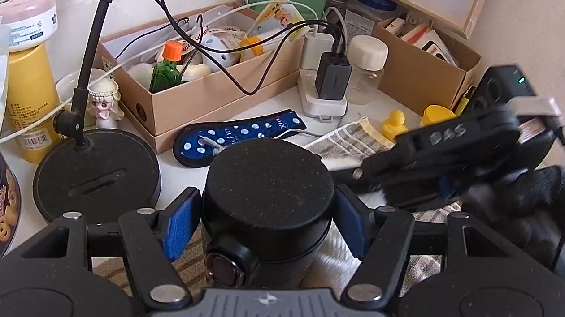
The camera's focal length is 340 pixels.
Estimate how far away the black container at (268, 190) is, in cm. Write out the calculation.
True span ≈ 5.0 cm
Edge pixels: (203, 210), (330, 216)
Apparent span = √((330 − 203)² + (216 − 210)²) = 127 px
Distance from the camera = focal length × true span / apparent span = 340 × 5.0 / 127 = 13.4 cm
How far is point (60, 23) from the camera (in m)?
0.401
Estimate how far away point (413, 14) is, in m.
0.583
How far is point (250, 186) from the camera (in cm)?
12.9
